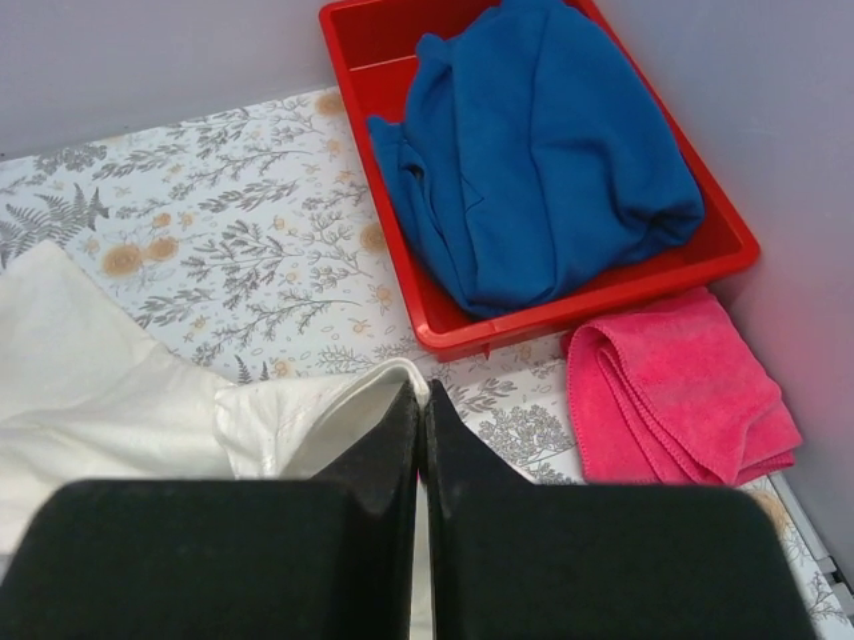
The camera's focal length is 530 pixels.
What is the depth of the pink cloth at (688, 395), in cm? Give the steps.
True span ≈ 16.8 cm
Endpoints: (576, 429), (765, 372)
Span in pixels = √((765 − 576)² + (429 − 372)²) = 197 px
Distance = focal length × true span / span in pixels = 530 × 16.8 / 197 = 45.2 cm
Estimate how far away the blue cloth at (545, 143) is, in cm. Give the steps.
True span ≈ 25.7 cm
Endpoints: (395, 211), (650, 96)
Span in pixels = √((650 − 395)² + (211 − 96)²) = 280 px
Distance = focal length × true span / span in pixels = 530 × 25.7 / 280 = 48.6 cm
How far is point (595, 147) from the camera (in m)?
0.463
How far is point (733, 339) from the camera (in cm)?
44.7
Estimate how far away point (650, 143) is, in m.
0.460
